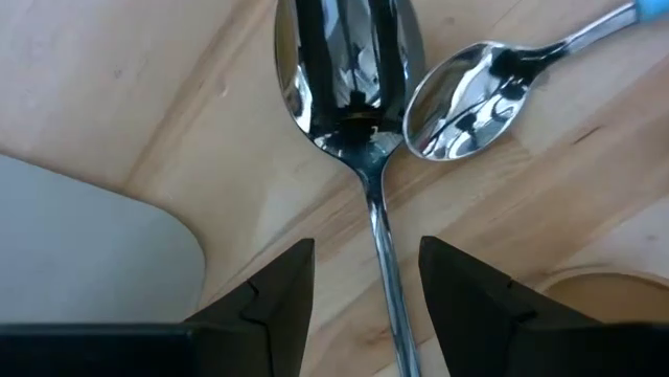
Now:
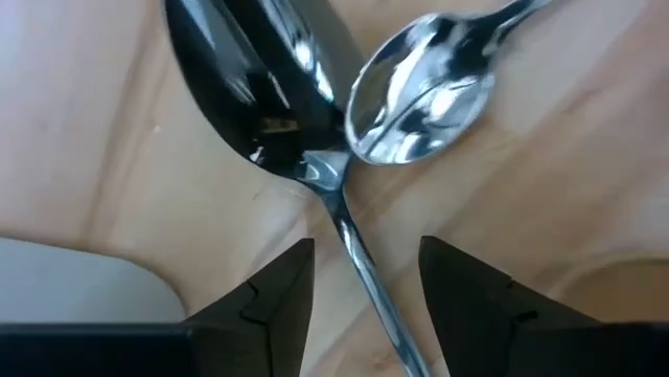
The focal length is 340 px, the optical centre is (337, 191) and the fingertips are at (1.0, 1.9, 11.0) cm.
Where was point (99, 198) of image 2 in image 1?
[150, 150]
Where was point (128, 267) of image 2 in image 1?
[160, 216]
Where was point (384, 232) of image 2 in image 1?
[404, 219]
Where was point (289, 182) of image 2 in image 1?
[331, 162]
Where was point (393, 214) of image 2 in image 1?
[414, 205]
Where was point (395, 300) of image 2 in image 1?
[402, 280]
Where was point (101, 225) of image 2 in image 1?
[145, 173]
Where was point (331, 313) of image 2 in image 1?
[338, 287]
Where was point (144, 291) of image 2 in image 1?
[172, 245]
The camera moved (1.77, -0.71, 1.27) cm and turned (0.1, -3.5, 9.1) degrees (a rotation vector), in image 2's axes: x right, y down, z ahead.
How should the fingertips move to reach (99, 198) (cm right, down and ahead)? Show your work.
Match in image 1: (150, 150)
Lens distortion: small
With the camera's turn undone = (150, 150) rotated by (-0.1, 3.5, -9.1) degrees = (172, 179)
Parallax in x = 172 - 99 = 73 px
Pixels from centre = 172 - 337 = -165 px
Depth = (focal length · move right - pixels from centre · move ahead) / parallax = (340 · 1.77 - (-165) · 1.27) / 73 = (601.8 - (-209.55)) / 73 = 811.35 / 73 = 11.1 cm
Right of the camera = (x - centre x) · depth / focal length = (99 - 337) · 11.1 / 340 = -7.8 cm
Down from the camera = (y - centre y) · depth / focal length = (198 - 191) · 11.1 / 340 = 0.2 cm
From the fingertips = (right, down, depth) - fingertips = (-7.8, 0.2, 11.1) - (1.0, 1.9, 11.0) = (-8.8, -1.7, 0.1) cm
Would the fingertips close on that exact spot? no
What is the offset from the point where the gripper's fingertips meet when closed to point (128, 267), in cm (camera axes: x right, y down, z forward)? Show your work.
Match in image 1: (160, 216)
Lens distortion: small
With the camera's turn undone = (160, 216) rotated by (-0.1, 3.5, -9.1) degrees = (191, 241)
Parallax in x = 191 - 128 = 63 px
Pixels from centre = 191 - 337 = -146 px
Depth = (focal length · move right - pixels from centre · move ahead) / parallax = (340 · 1.77 - (-146) · 1.27) / 63 = (601.8 - (-185.42)) / 63 = 787.22 / 63 = 12.5 cm
Right of the camera = (x - centre x) · depth / focal length = (128 - 337) · 12.5 / 340 = -7.7 cm
Down from the camera = (y - centre y) · depth / focal length = (267 - 191) · 12.5 / 340 = 2.8 cm
From the fingertips = (right, down, depth) - fingertips = (-7.7, 2.8, 12.5) - (1.0, 1.9, 11.0) = (-8.7, 0.9, 1.5) cm
Would the fingertips close on that exact spot? no
